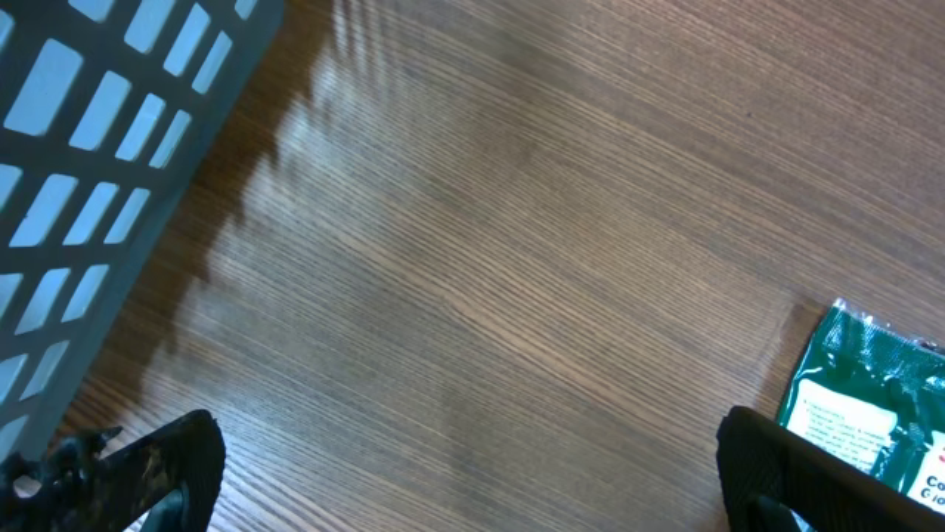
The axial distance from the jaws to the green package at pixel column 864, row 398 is 125 mm.
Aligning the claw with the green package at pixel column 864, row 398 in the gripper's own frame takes 208 mm to the right and 101 mm down.
